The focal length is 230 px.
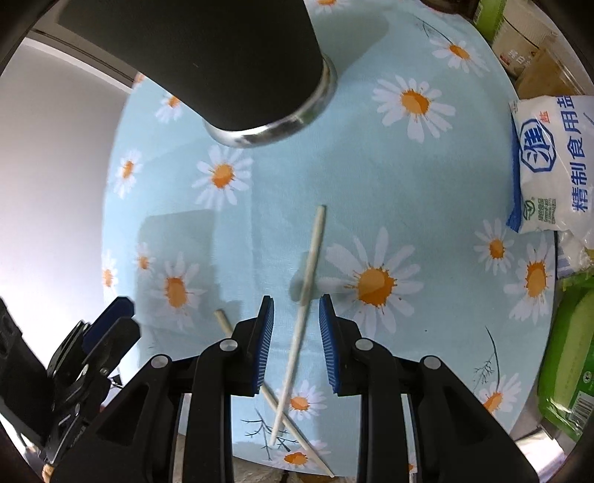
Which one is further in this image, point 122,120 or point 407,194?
point 122,120

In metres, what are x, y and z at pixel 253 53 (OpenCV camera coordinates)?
(-0.020, -0.093, 0.080)

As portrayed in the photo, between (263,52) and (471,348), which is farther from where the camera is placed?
(471,348)

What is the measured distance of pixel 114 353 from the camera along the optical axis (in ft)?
0.303

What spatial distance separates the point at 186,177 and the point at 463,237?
212 millimetres

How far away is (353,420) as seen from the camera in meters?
0.129

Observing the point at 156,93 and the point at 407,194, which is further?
the point at 156,93

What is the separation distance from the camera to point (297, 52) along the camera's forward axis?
0.310 feet

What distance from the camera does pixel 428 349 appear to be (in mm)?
118

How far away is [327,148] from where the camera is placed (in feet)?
0.459

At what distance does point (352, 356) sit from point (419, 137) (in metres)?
0.137

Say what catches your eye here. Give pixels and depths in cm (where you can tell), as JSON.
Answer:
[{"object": "green packet", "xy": [572, 353]}, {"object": "longer chopstick", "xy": [310, 260], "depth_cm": 14.2}]

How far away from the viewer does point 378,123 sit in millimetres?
130

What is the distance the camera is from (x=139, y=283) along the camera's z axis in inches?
7.40

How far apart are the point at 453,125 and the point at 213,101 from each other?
0.160m

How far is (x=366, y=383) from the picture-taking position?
0.064m

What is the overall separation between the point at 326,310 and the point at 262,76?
0.127m

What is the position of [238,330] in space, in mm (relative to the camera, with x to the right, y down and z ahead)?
(-24, 36, 92)
